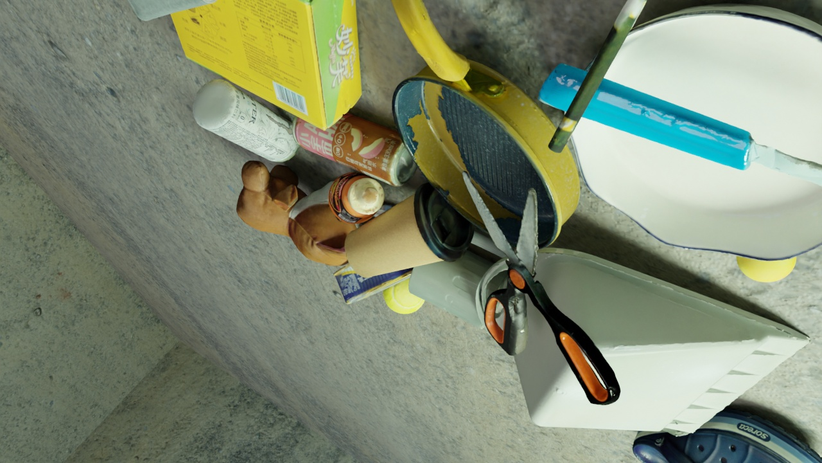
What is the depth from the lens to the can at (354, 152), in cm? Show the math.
Edge pixels: (293, 119), (415, 171)
Physical span parallel to the image plane ≈ 15.1 cm
Span in pixels = √((415 − 293)² + (171 − 119)²) = 133 px
Focal length ≈ 590 px
Depth = focal length × physical span ÷ span in pixels = 590 × 15.1 ÷ 133 = 67.0 cm
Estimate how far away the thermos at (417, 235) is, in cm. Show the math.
Edge pixels: (356, 273), (454, 208)
Physical span parallel to the image plane ≈ 13.5 cm
Span in pixels = √((454 − 356)² + (273 − 208)²) = 118 px
Depth = focal length × physical span ÷ span in pixels = 590 × 13.5 ÷ 118 = 67.5 cm
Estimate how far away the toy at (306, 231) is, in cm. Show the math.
Edge pixels: (242, 167), (355, 229)
Physical span parallel to the image plane ≈ 18.0 cm
Span in pixels = √((355 − 242)² + (229 − 167)²) = 129 px
Depth = focal length × physical span ÷ span in pixels = 590 × 18.0 ÷ 129 = 82.3 cm
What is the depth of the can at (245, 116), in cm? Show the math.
Edge pixels: (196, 95), (298, 146)
Physical span parallel to the image plane ≈ 13.8 cm
Span in pixels = √((298 − 196)² + (146 − 95)²) = 114 px
Depth = focal length × physical span ÷ span in pixels = 590 × 13.8 ÷ 114 = 71.4 cm
